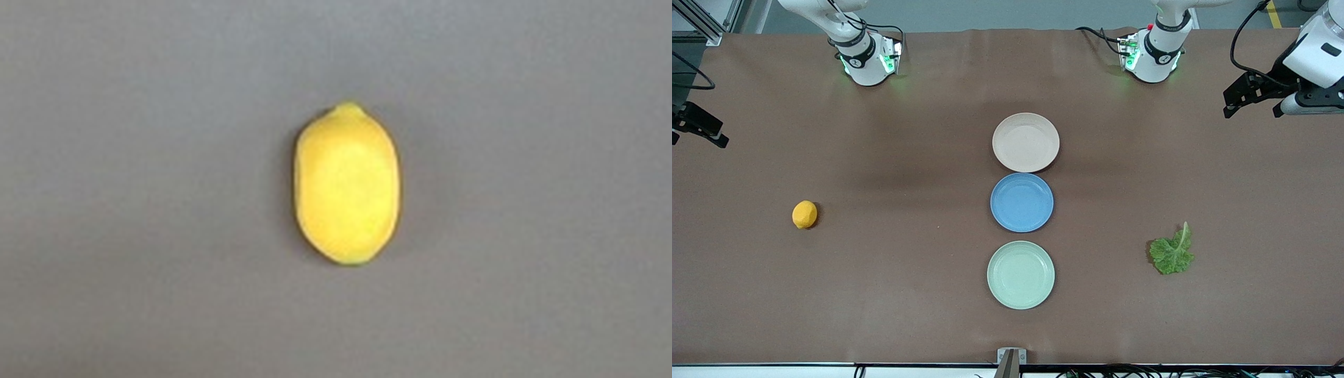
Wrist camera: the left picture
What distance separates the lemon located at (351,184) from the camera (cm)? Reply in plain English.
The depth of the lemon located at (351,184) is 59.5 centimeters.
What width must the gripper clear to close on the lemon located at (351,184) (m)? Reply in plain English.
The estimated width of the lemon located at (351,184) is 0.060 meters.
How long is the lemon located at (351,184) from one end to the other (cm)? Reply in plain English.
In real life, the lemon located at (351,184) is about 9.3 centimeters long.
